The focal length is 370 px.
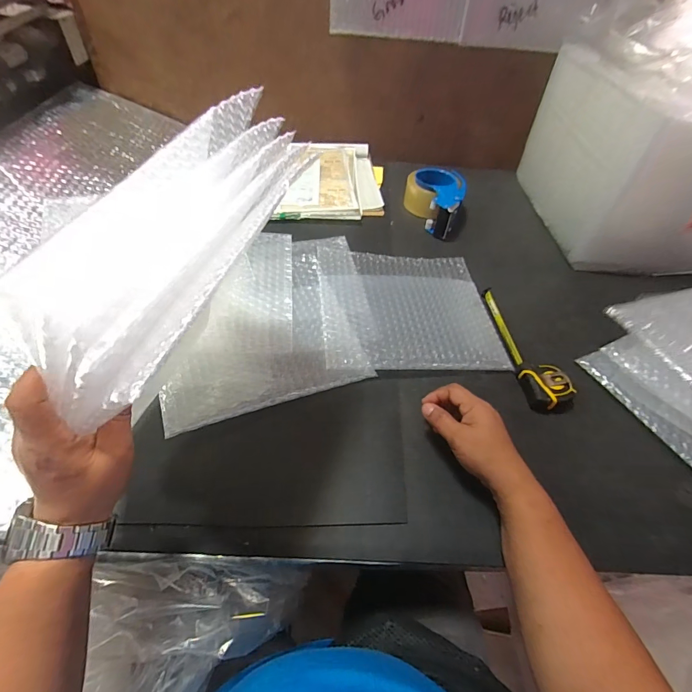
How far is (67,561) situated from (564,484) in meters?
0.456

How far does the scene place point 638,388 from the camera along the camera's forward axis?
1.471 ft

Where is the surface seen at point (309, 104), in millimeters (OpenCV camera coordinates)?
(-79, -521, 801)

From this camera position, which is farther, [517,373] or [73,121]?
[73,121]

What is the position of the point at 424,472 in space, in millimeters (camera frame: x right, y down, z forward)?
(85, 138, 405)

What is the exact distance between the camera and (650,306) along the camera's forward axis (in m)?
0.474

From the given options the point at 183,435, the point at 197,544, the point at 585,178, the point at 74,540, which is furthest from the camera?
the point at 585,178

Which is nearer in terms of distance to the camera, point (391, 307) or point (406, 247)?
point (391, 307)

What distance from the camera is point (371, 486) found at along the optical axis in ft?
1.293

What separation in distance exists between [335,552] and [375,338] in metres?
0.245

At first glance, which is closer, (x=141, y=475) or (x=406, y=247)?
(x=141, y=475)

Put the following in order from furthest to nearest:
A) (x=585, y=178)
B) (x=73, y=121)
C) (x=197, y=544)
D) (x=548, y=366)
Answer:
(x=73, y=121)
(x=585, y=178)
(x=548, y=366)
(x=197, y=544)

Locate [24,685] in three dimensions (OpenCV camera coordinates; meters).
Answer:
(-0.201, 0.212, 0.232)

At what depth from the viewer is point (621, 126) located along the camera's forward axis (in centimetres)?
52.1

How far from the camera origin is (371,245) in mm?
649

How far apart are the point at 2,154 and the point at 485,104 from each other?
87.1 centimetres

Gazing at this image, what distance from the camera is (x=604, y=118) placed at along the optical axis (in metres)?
0.555

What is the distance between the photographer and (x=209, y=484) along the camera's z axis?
0.386 metres

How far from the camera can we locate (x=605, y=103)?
0.556m

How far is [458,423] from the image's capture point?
372 mm

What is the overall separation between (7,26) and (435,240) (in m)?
0.784

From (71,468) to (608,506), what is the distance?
49.4 cm

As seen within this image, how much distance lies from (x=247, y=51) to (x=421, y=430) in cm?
78.7
